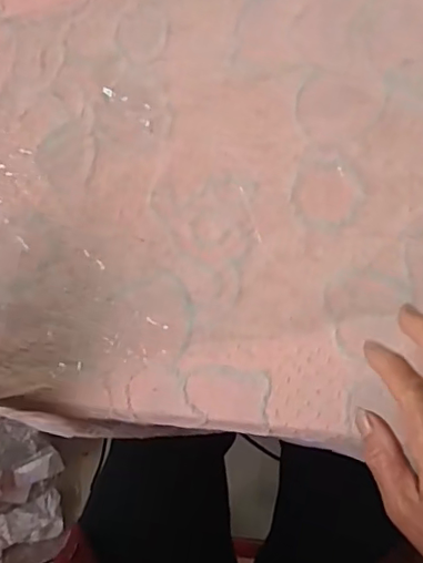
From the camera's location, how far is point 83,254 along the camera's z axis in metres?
0.428

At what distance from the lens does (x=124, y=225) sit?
0.439m

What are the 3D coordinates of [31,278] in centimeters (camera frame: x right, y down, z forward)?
(-12.3, -0.2, 42.2)

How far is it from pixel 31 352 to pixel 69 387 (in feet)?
0.113

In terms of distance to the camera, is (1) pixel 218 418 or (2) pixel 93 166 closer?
(1) pixel 218 418

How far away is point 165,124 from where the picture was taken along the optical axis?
466 millimetres

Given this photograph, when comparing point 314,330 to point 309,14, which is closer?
point 314,330

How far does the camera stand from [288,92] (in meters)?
0.471

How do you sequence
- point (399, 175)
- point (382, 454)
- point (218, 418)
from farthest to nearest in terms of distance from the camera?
point (399, 175) > point (218, 418) > point (382, 454)

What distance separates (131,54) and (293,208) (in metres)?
0.178

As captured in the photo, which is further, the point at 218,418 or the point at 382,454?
the point at 218,418

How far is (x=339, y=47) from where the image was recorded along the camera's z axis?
1.593 feet

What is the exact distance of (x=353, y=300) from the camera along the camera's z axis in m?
0.422

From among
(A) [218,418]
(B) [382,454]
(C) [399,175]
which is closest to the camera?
(B) [382,454]

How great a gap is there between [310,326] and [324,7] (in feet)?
0.862

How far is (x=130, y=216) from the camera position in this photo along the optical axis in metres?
0.442

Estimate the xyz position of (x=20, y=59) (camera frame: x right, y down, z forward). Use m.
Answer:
(-0.147, -0.171, 0.482)

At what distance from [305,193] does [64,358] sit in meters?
0.204

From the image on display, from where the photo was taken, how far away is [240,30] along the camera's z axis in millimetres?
491

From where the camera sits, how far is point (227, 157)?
454 millimetres

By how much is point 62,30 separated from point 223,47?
127 millimetres

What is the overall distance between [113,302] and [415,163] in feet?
0.788

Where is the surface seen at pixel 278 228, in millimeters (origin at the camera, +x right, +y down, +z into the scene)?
(47, -37, 438)
